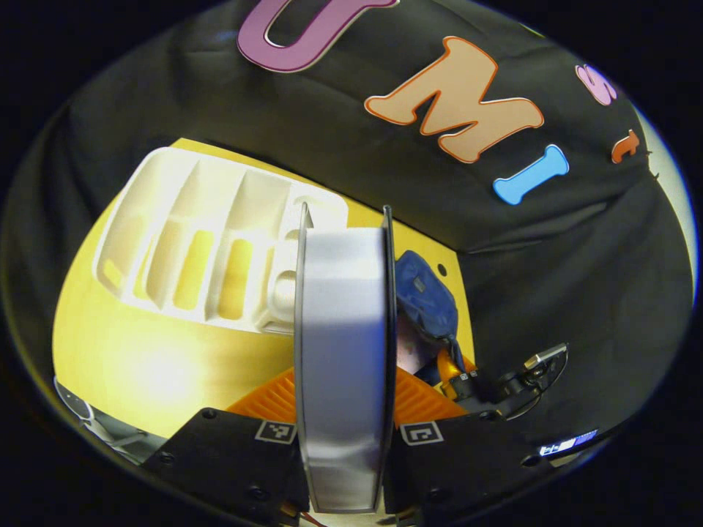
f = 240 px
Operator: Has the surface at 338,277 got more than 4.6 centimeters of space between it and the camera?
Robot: Yes.
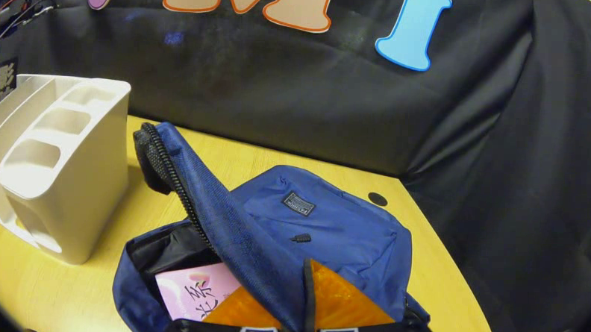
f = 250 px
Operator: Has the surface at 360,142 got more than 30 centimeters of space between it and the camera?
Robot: Yes.
